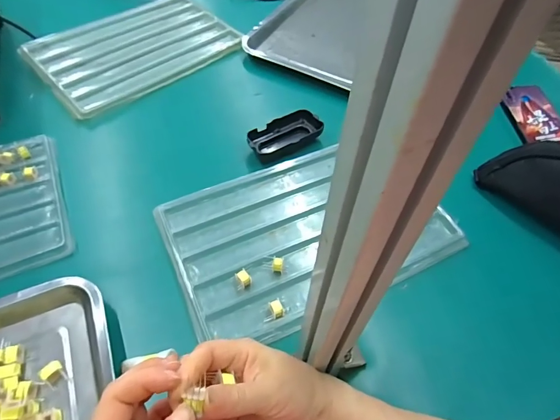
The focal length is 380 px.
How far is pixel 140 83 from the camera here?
0.633 m

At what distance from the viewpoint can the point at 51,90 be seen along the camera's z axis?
59.2 cm

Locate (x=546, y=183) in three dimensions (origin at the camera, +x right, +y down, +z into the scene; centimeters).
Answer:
(32.1, -3.2, 45.2)

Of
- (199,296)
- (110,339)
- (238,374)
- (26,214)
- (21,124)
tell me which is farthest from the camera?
(21,124)

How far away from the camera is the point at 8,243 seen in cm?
44.1

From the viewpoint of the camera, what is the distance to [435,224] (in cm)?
46.8

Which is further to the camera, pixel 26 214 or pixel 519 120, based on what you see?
pixel 519 120

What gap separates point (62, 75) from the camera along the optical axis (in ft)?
1.997

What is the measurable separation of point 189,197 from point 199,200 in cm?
1.3

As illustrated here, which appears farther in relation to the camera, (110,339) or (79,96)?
(79,96)

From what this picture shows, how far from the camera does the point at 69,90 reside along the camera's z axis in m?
0.588

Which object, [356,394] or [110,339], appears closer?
[356,394]

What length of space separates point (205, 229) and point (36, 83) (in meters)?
0.411

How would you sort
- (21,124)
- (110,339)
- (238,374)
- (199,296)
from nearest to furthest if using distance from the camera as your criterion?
1. (238,374)
2. (110,339)
3. (199,296)
4. (21,124)

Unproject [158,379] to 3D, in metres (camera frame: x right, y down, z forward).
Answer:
(-0.071, 0.099, 0.223)

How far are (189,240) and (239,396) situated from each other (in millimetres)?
237

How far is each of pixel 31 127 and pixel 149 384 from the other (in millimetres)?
504

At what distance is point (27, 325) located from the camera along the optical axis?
14.80 inches

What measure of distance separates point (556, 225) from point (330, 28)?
0.641 meters

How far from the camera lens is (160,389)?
222 millimetres

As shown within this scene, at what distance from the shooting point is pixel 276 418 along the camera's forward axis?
25.0 cm

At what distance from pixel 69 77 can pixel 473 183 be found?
2.059 feet

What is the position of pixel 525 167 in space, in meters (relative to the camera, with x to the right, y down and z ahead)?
(0.300, -0.052, 0.458)
